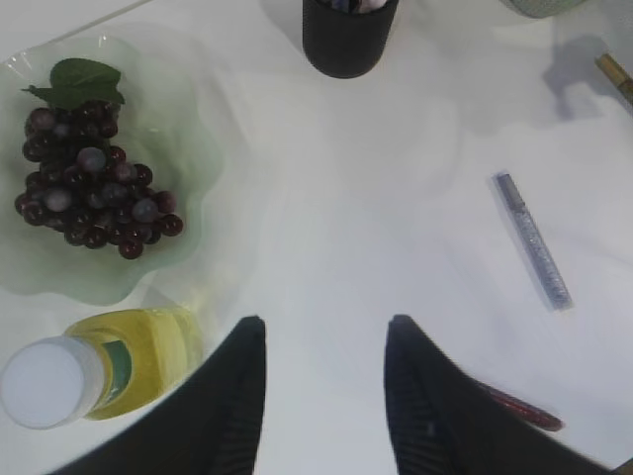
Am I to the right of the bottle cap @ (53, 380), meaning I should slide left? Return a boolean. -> True
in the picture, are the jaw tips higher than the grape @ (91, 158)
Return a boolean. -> False
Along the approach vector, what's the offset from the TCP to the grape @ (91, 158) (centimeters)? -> 24.7 centimeters
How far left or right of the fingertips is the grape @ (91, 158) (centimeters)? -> Left 16.8 centimeters
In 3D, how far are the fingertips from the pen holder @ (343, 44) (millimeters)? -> 343 millimeters
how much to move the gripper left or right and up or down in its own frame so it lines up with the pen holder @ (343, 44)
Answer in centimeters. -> Right 1.8 centimeters; up 6.4 centimeters
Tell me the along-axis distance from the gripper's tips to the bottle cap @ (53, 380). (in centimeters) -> 7.8 centimeters
